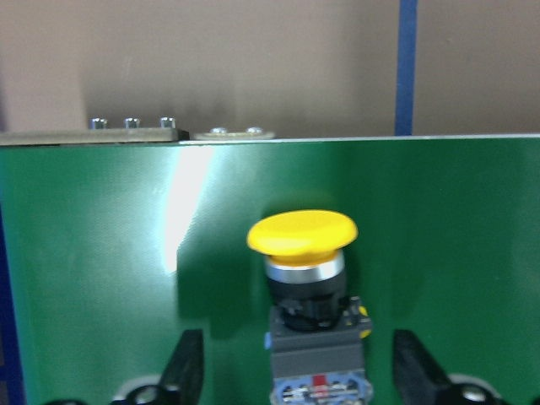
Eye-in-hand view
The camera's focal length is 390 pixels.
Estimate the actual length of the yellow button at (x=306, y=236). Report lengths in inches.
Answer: 1.7
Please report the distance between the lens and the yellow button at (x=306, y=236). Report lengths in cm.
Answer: 14.8
